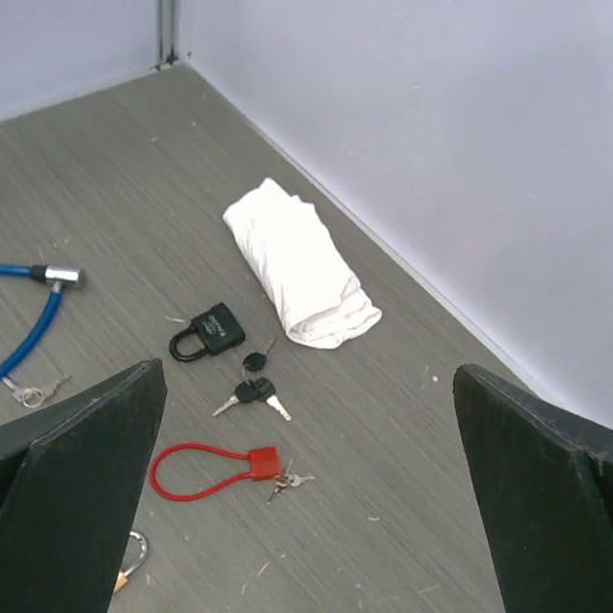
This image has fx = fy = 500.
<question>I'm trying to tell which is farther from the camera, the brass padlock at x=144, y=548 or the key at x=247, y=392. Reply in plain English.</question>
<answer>The key, I'd say.</answer>
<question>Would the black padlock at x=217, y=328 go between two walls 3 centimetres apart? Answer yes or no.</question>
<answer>No.</answer>
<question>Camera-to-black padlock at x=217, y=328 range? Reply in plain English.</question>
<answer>The camera is 62.2 centimetres from the black padlock at x=217, y=328.</answer>
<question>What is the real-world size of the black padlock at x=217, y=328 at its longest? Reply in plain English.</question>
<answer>Maybe 9.0 centimetres.</answer>
